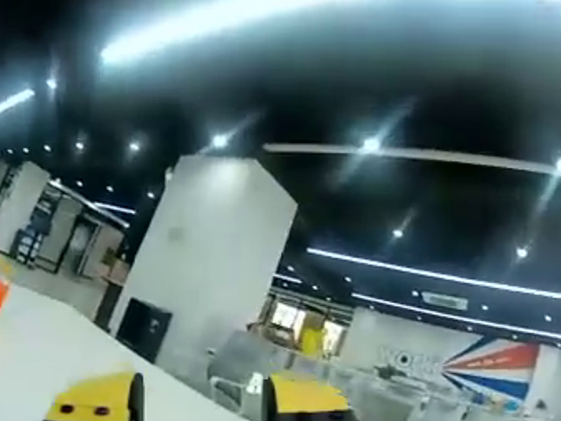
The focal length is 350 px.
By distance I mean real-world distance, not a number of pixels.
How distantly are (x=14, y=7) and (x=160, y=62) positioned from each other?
1768 millimetres

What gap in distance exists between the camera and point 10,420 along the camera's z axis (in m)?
0.386

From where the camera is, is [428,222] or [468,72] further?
[428,222]

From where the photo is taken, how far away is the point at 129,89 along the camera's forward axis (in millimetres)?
3328

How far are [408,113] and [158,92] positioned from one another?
7.915 ft

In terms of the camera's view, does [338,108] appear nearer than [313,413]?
No

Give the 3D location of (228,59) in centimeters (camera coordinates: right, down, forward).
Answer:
(-38.4, -125.4, 269.3)

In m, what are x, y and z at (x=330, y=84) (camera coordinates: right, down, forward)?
(0.429, -0.994, 2.663)

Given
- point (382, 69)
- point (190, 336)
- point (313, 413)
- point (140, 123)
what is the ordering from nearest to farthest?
1. point (313, 413)
2. point (382, 69)
3. point (190, 336)
4. point (140, 123)

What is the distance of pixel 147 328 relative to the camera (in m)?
2.666

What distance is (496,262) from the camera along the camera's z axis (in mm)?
4246

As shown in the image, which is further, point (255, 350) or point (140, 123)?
point (140, 123)

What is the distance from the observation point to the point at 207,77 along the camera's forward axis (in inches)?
116.23

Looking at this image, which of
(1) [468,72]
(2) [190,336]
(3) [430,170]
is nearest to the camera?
(1) [468,72]

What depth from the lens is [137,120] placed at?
12.623 ft

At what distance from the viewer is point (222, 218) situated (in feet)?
10.986

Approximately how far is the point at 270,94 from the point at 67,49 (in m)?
2.176

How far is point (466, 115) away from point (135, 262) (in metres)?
3.454

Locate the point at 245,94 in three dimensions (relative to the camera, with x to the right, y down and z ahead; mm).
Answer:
(-287, -1048, 3033)

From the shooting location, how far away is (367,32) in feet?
6.995

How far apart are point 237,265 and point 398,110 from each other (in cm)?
208.8

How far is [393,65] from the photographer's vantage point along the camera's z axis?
91.14 inches

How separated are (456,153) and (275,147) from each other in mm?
1789
